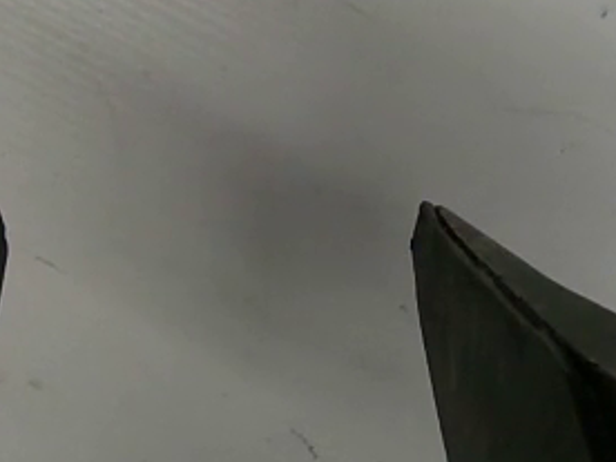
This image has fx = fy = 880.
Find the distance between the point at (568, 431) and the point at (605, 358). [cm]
approximately 0.9 cm
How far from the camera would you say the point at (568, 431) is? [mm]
approximately 85 mm
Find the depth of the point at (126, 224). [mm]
approximately 296 mm
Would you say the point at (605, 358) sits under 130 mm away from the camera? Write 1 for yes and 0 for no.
1
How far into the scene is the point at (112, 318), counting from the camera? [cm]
approximately 31.3 cm
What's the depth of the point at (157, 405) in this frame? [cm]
approximately 32.8 cm
